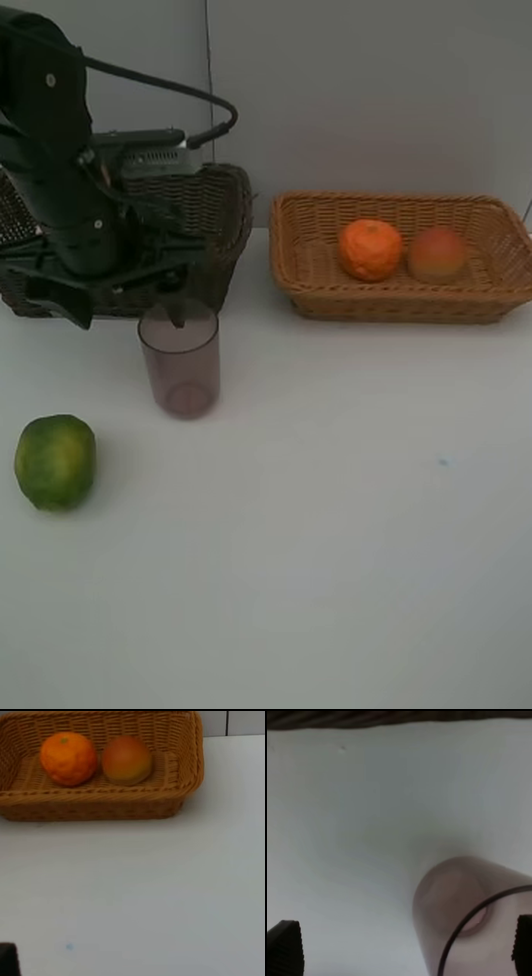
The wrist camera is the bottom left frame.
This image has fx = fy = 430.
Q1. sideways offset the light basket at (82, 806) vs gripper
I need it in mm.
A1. Left 106 millimetres.

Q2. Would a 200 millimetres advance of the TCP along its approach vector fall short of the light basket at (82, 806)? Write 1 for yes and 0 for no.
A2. 1

